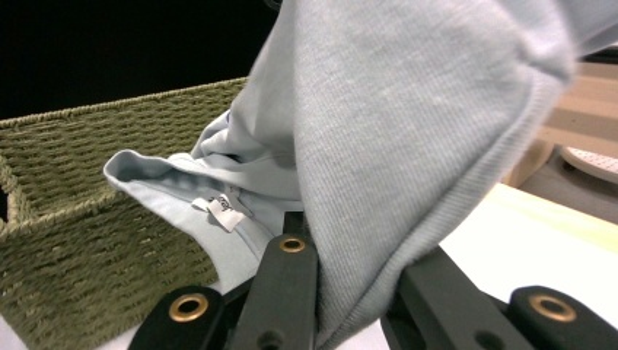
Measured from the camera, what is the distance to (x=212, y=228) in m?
0.155

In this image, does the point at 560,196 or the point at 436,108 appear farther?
the point at 560,196

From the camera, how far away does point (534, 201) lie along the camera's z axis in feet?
1.390

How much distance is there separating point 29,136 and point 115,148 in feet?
0.294

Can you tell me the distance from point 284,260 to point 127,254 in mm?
215

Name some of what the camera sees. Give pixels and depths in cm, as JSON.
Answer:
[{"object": "small white label", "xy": [219, 209], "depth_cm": 16.1}]

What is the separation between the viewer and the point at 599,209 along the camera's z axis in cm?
133.2

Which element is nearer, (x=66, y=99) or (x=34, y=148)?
(x=34, y=148)

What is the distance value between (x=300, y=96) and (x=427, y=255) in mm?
48

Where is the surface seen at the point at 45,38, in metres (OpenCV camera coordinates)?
(-0.487, -0.252, 0.584)

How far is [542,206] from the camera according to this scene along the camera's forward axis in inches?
16.31

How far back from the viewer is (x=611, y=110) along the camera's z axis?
1.036 metres

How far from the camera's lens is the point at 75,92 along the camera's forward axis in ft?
2.104

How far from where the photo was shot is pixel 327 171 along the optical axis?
0.246 feet

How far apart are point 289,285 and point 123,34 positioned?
779 millimetres

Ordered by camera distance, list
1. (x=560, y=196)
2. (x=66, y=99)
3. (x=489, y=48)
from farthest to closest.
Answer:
(x=560, y=196) → (x=66, y=99) → (x=489, y=48)

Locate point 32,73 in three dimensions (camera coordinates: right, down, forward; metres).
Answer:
(-0.517, -0.190, 0.591)

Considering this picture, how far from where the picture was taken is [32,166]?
387 millimetres
